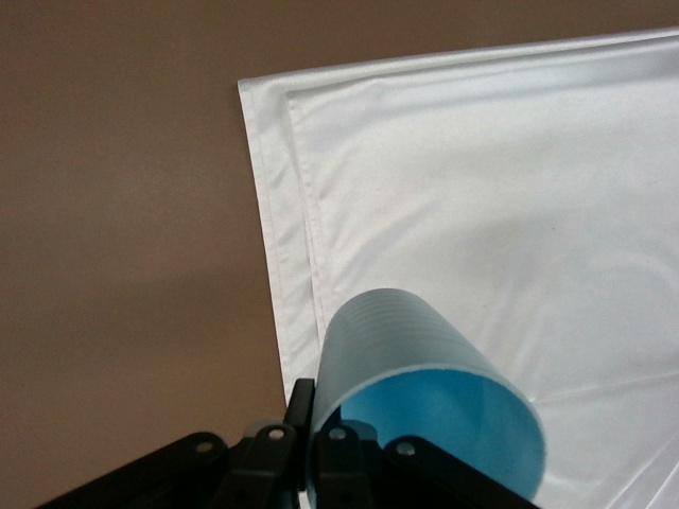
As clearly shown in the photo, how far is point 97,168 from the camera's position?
1.240 ft

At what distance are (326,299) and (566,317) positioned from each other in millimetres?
251

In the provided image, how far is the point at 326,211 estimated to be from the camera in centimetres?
39.2

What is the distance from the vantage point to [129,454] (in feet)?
1.419

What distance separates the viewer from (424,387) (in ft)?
0.634

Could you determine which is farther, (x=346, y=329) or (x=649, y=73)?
(x=649, y=73)

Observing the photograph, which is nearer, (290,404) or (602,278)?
(290,404)

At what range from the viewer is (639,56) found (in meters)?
0.377

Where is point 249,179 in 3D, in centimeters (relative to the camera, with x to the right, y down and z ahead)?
(-8.7, -7.5, 38.6)

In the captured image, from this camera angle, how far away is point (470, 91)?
0.376 metres

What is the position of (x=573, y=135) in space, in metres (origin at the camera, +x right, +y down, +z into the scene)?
(0.220, -0.118, 0.390)

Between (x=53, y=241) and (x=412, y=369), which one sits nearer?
(x=412, y=369)

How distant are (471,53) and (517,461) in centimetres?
34.9

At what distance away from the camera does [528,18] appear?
0.370m

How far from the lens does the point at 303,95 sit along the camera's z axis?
0.368 m

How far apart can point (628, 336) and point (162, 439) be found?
1.661 ft

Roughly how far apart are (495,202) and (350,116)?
0.162 meters

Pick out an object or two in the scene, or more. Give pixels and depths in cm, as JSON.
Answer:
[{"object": "cup", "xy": [415, 350], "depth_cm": 12.2}]
